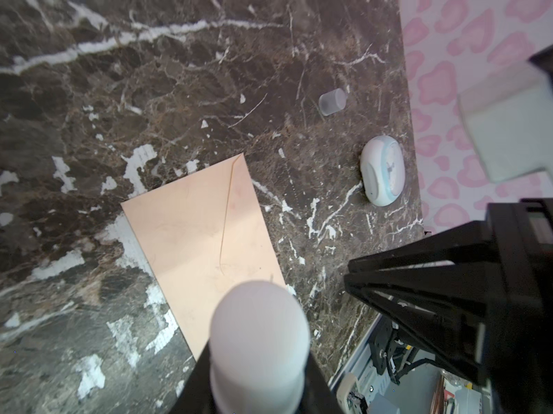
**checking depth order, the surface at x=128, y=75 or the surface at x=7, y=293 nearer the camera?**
surface at x=7, y=293

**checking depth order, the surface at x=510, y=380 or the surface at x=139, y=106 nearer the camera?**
surface at x=510, y=380

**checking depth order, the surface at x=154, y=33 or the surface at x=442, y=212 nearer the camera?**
surface at x=154, y=33

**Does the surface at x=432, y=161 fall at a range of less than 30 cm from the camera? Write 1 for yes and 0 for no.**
0

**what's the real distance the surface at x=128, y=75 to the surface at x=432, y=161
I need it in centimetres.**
70.0

